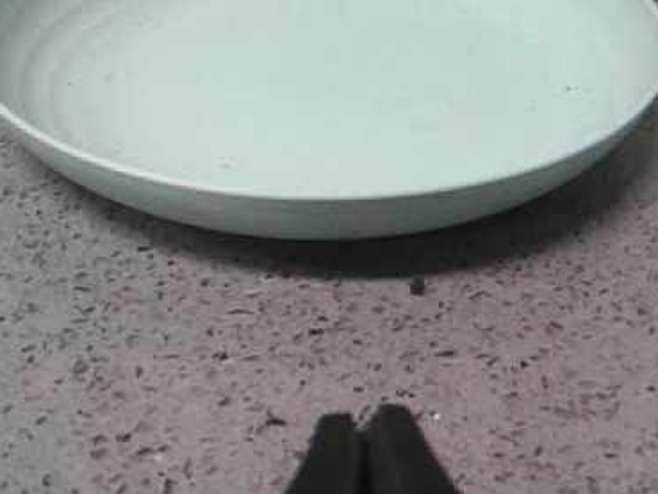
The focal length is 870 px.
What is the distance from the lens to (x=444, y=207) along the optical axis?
192 millimetres

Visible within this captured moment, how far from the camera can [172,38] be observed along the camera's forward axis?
293 mm

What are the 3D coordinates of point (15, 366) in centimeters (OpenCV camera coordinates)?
(-6.4, 2.4, 18.3)

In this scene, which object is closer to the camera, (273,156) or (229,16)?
(273,156)

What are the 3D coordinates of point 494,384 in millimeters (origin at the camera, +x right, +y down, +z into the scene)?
(34, 28, 180)

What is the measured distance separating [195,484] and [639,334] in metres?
0.101

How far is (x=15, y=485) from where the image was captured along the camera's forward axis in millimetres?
161

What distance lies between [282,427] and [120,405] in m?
0.033

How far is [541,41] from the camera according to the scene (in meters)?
0.290

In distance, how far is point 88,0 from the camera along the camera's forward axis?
0.299m

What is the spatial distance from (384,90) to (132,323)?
11.6 centimetres

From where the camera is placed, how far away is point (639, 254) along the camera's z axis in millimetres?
213

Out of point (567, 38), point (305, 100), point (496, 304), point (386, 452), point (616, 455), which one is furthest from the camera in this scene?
point (567, 38)

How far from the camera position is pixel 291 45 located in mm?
291

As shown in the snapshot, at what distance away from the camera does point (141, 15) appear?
30.4 centimetres

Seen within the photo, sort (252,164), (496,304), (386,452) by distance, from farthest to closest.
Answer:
1. (252,164)
2. (496,304)
3. (386,452)

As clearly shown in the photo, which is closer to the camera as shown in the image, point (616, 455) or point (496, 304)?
point (616, 455)

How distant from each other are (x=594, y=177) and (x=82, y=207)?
137 millimetres

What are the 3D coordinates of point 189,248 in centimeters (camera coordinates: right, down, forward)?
(-3.4, 0.0, 21.4)

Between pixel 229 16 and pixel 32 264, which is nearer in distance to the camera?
pixel 32 264

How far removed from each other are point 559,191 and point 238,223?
0.091 metres

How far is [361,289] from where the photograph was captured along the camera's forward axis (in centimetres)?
20.2

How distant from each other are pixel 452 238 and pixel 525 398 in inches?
2.10
